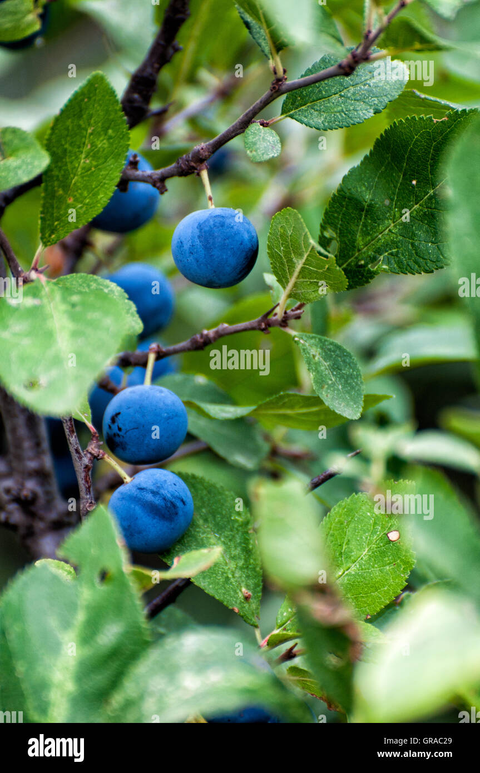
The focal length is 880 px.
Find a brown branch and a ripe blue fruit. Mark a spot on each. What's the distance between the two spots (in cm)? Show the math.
Brown branch: at (214, 335), depth ~ 14.0 cm
Ripe blue fruit: at (215, 247), depth ~ 12.5 cm
Gap in the image plane ~ 1.2 cm
Depth gap = 14.0 - 12.5 = 1.5 cm
Straight-line distance = sqrt(gap in the image plane**2 + depth gap**2) = sqrt(1.2**2 + 1.5**2) = 1.9 cm
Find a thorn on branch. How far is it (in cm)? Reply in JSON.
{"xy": [328, 473], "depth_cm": 12.2}
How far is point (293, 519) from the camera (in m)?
0.09
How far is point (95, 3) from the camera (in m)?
0.19
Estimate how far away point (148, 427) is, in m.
0.13
